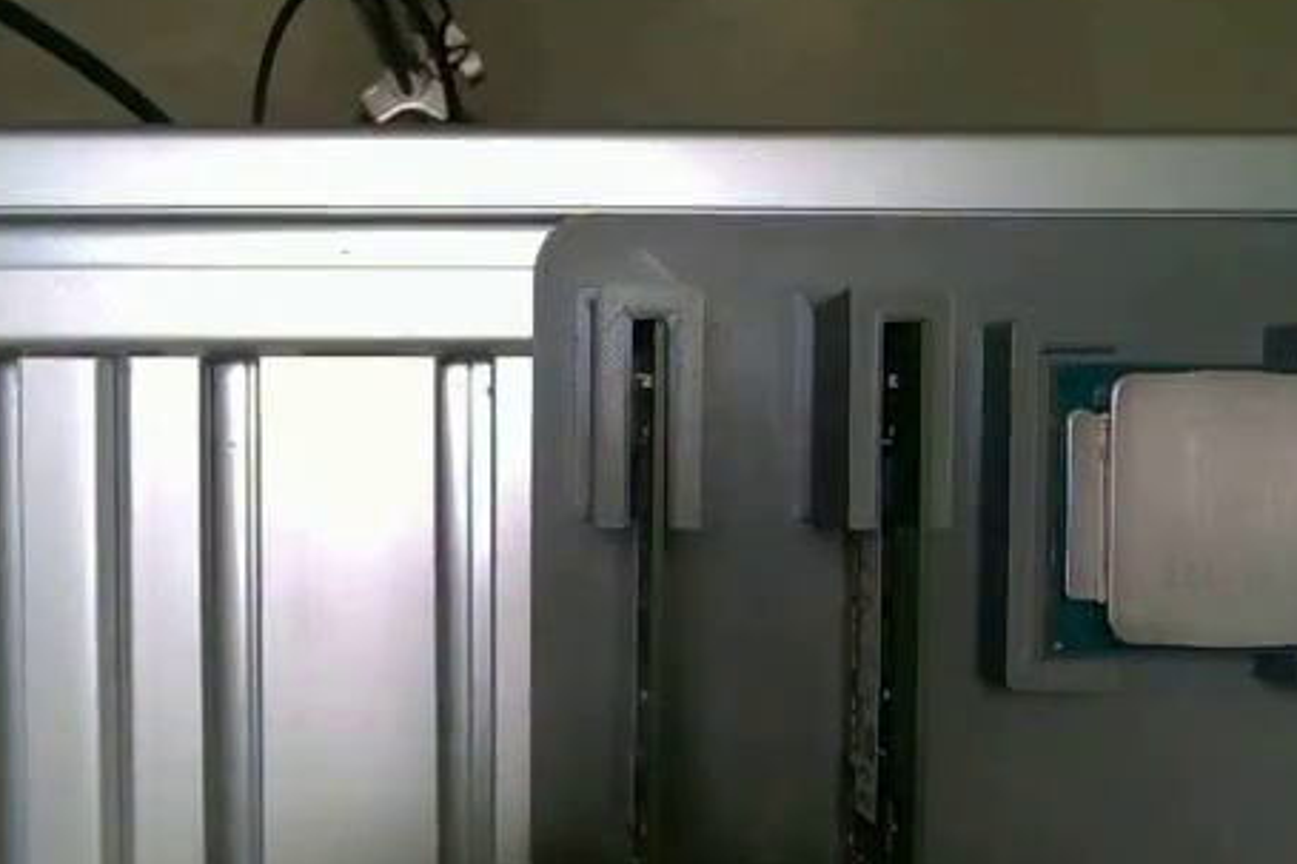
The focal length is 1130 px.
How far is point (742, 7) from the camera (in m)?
1.048
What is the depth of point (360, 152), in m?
0.189
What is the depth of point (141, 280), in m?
0.189
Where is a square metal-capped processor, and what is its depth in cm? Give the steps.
Position in the image: (1230, 466)
Endpoints: (1230, 372), (1230, 645)
Size in the image = 645 − 372 = 273 px
True size ≈ 4.2 cm
Depth = focal length × true size / size in the image = 1130 × 4.2 / 273 = 17.4 cm
